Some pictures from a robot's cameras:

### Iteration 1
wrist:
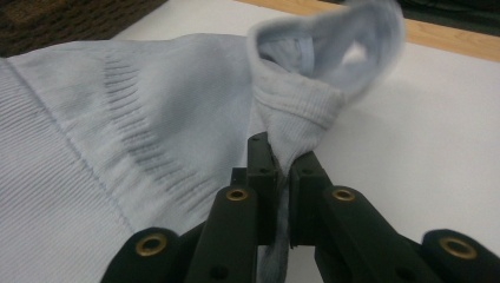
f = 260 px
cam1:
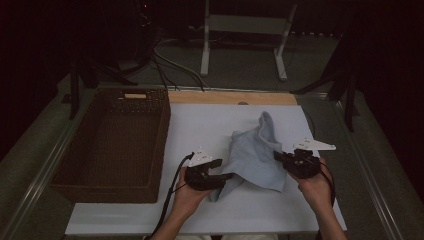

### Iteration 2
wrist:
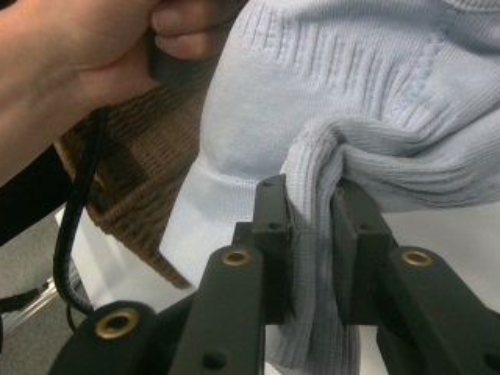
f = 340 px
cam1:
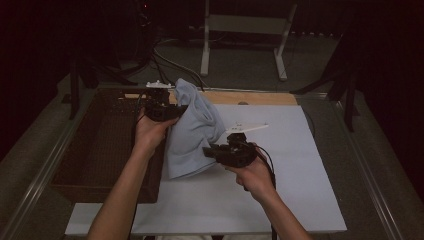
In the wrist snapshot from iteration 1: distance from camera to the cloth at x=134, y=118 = 16.3 cm
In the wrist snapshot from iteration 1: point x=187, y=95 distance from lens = 17.4 cm
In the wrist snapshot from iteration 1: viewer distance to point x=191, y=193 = 14.6 cm
